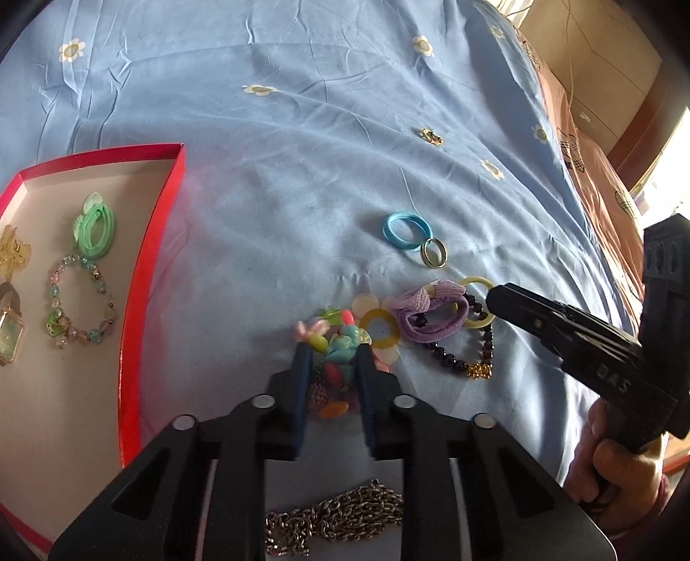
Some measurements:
how far the spot at (279, 335) from the spot at (526, 393)
Give it in inches. Number only.
Answer: 6.7
Depth to the spot at (439, 144), please. Give it in inches. Number only.
Answer: 11.6
The spot at (279, 335) or the spot at (426, 413): which one is farther away from the camera?
Answer: spot at (279, 335)
Is the spot at (274, 367) in excess of 2.2 inches from the lens?
Answer: yes
How far is the spot at (185, 193) from the spot at (474, 137) in inches? Number only.
Answer: 18.3
Guess how far the spot at (526, 393) is from the lens. Give it in inches. Number only.
Answer: 5.4
Could you check if the spot at (185, 193) is closer to the camera than 9 inches?
Answer: yes
Distance of the spot at (474, 137) from the lens in inches? Number only.
Answer: 14.9
